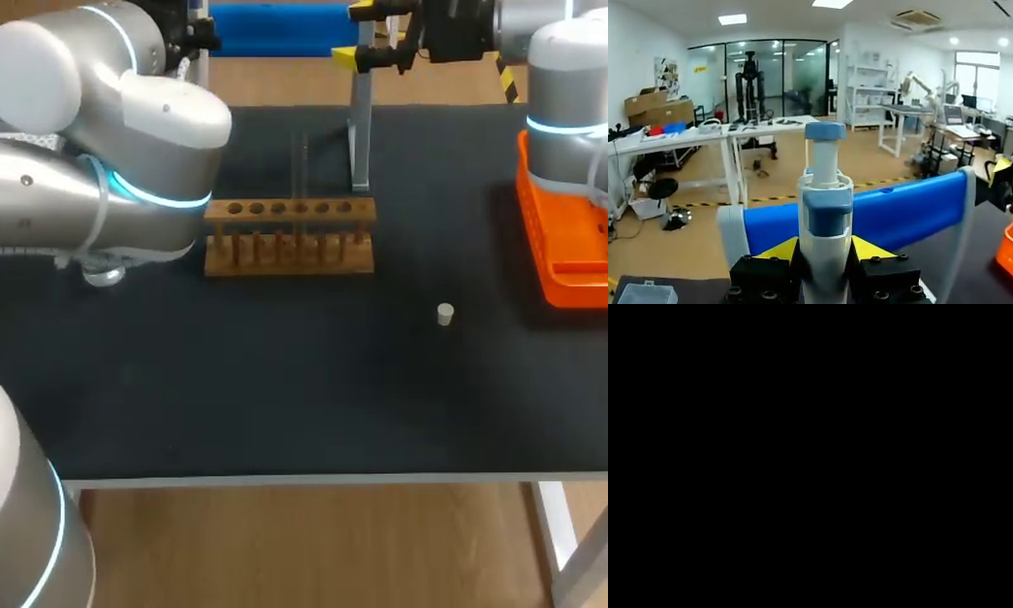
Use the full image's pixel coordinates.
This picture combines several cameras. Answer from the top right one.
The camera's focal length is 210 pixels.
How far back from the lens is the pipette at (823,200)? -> 0.08 m
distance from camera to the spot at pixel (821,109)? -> 6.00 m
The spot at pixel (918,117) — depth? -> 4.43 m
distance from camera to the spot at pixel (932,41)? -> 4.21 m
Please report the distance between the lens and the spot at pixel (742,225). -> 0.14 m
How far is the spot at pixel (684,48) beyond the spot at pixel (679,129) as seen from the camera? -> 2.55 m
